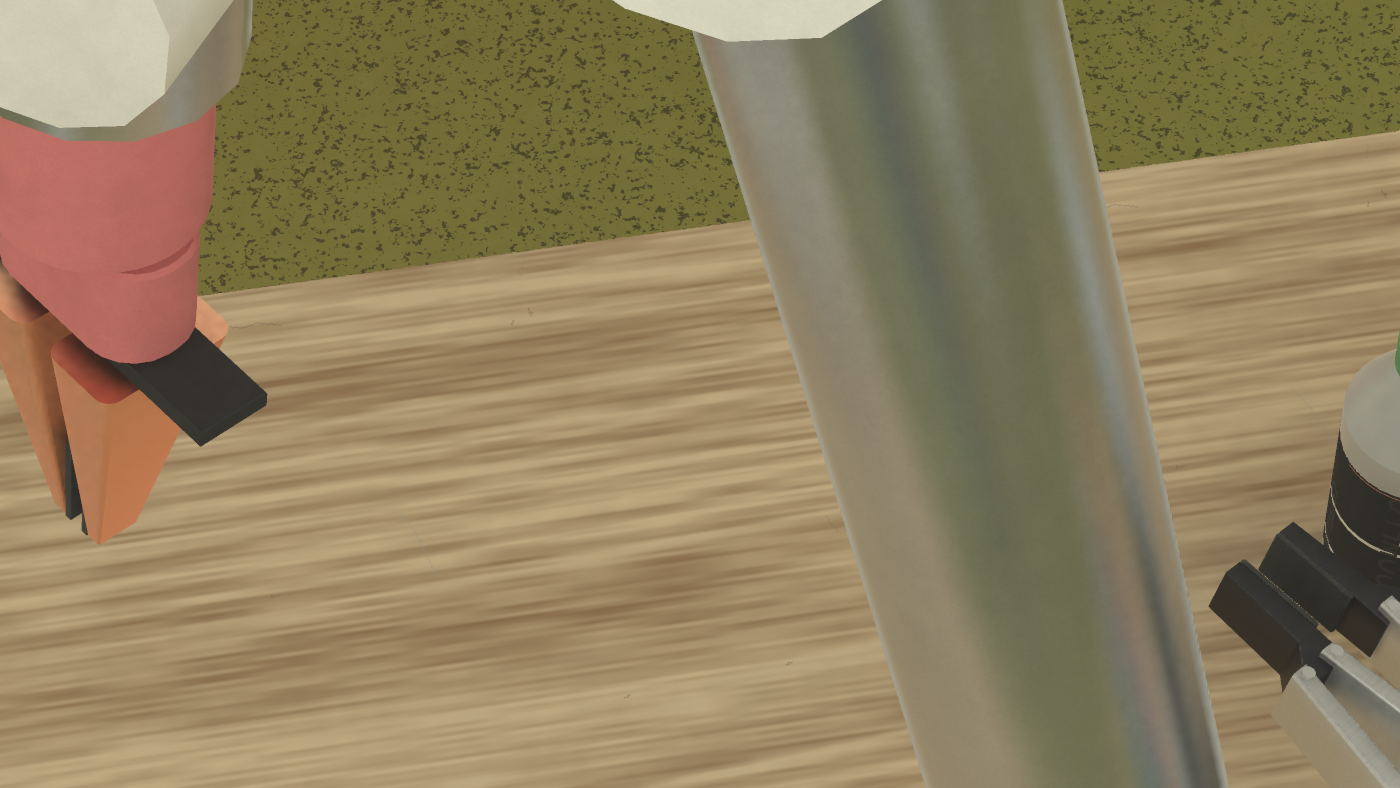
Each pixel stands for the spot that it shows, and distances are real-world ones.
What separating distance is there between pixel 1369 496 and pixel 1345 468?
0.56 inches

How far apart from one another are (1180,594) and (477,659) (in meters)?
0.53

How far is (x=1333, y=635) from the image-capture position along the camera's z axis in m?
1.40

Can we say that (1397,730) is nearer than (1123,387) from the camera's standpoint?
No

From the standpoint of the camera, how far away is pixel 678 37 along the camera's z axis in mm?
2525

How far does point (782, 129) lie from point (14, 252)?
320 millimetres

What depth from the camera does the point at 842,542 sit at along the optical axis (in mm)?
1431

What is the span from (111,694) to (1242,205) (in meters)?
0.49

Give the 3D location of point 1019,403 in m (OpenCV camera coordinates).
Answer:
(0.069, 0.002, 0.819)

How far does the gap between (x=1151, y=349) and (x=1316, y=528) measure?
0.343 ft

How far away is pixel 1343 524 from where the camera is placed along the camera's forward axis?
1.37 m

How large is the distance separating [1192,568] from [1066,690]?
0.54 metres

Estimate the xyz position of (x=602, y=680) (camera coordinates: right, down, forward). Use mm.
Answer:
(-36, 106, 1397)

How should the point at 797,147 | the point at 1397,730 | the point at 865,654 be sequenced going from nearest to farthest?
the point at 797,147 → the point at 1397,730 → the point at 865,654

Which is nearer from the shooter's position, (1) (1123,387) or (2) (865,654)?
(1) (1123,387)

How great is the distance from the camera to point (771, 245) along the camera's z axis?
80.4cm

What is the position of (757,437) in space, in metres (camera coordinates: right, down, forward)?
(0.022, 0.017, 1.463)

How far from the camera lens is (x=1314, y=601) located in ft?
4.07

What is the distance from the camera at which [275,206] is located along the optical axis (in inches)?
96.30

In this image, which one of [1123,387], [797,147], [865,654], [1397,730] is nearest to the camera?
[797,147]

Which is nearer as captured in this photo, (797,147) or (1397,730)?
(797,147)

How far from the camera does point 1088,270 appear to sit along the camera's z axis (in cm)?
81.5

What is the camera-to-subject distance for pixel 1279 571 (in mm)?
1245
